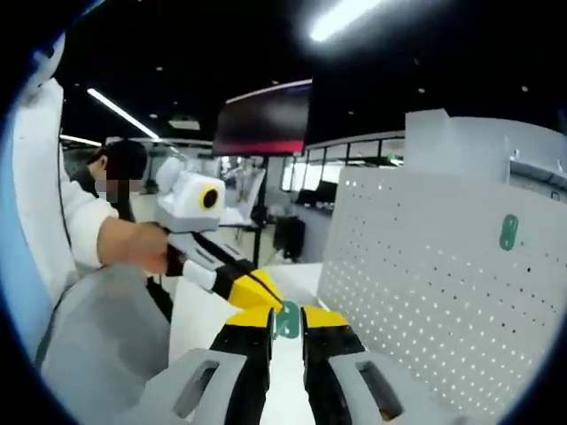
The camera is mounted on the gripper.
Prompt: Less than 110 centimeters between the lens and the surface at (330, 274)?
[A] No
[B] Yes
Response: [B]

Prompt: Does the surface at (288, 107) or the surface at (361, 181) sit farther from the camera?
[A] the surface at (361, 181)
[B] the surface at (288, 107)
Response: [B]

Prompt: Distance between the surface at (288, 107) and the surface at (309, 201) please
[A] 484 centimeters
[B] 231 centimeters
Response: [B]

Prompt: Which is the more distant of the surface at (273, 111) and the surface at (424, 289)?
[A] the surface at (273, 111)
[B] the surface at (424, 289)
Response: [A]

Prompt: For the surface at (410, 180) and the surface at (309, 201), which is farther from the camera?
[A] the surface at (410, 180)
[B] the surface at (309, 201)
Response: [B]

